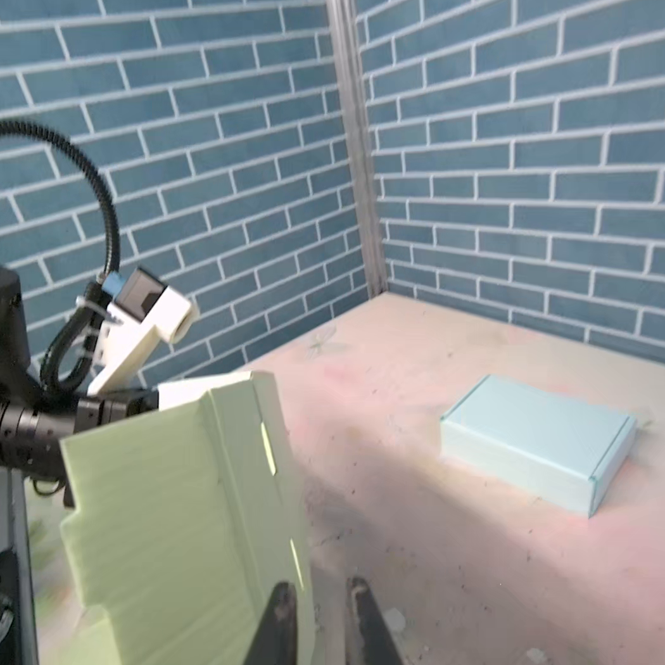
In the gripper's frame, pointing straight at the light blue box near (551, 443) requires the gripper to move down.
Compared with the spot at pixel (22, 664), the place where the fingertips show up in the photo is higher.
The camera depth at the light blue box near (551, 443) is 40.6 centimetres.
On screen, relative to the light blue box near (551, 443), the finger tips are lower.
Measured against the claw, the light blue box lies right.
